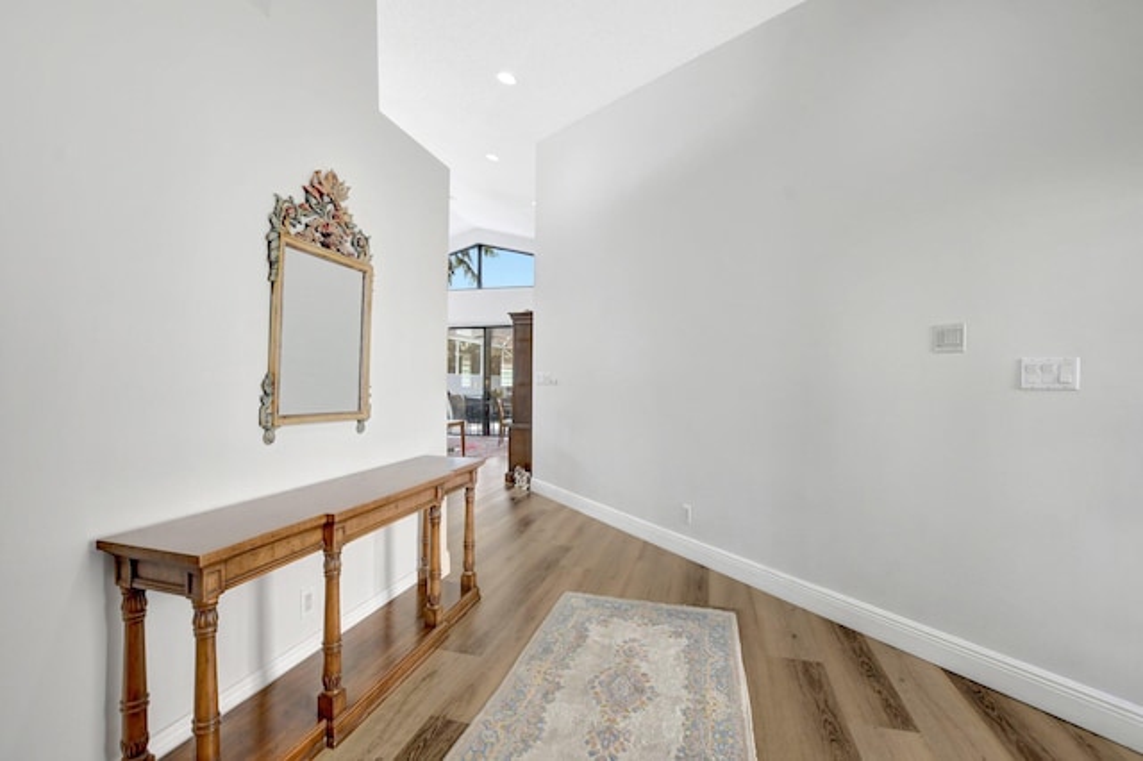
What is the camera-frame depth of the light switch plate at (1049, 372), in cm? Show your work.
Opposite edges: (1019, 374), (1080, 374)
Physical size parallel to the image plane ~ 22.6 cm
Size in the image = 1080 - 1019 = 61 px
Focal length ~ 520 px
Distance = focal length * physical size / size in the image = 520 * 22.6 / 61 = 192.7 cm
